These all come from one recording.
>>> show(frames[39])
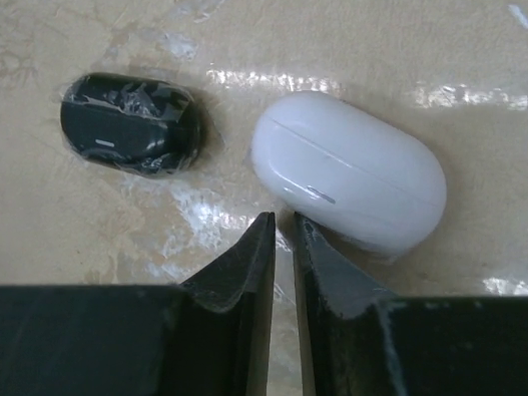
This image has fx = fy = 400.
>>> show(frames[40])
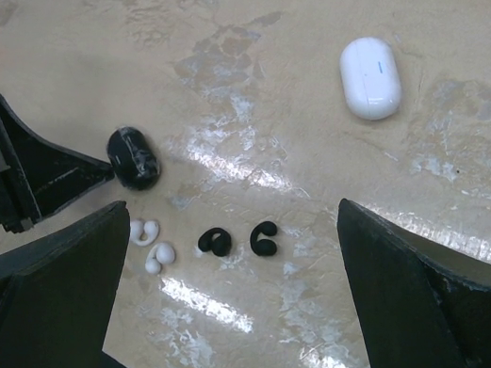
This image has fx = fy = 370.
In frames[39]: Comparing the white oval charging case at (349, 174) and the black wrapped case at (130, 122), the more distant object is the black wrapped case.
